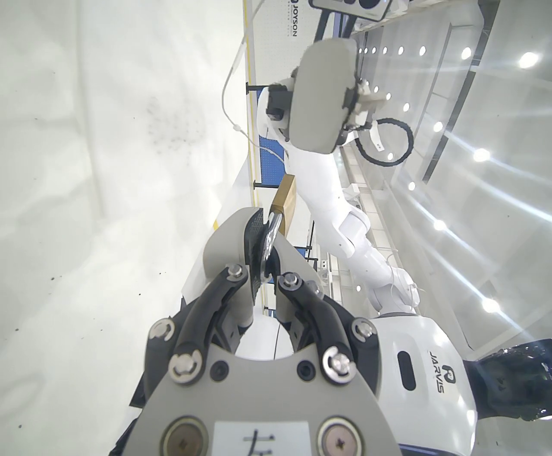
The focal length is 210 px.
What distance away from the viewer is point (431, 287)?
584.0 centimetres

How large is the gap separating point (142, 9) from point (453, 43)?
9924 millimetres

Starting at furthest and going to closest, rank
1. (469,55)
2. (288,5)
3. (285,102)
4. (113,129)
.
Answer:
1. (469,55)
2. (288,5)
3. (113,129)
4. (285,102)

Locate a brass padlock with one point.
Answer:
[284,200]

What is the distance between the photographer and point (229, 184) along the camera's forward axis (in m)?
0.544

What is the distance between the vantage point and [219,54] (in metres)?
0.367

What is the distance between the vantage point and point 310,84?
12.3cm

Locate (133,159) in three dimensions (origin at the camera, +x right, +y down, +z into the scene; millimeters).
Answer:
(-137, -69, 204)

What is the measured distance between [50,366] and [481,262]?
7439mm

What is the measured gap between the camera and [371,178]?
8.317 metres

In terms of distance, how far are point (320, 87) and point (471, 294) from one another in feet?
24.190

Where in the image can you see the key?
(373,98)

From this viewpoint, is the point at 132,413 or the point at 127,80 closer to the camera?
the point at 127,80

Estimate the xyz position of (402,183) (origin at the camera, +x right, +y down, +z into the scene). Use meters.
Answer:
(4.922, -1.658, 7.438)

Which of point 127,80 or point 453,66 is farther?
point 453,66

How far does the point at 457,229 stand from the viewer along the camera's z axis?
573.1 centimetres

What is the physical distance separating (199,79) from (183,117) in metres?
0.084

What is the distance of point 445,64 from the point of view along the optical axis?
6.153 metres

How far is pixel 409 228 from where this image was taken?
6.765 m
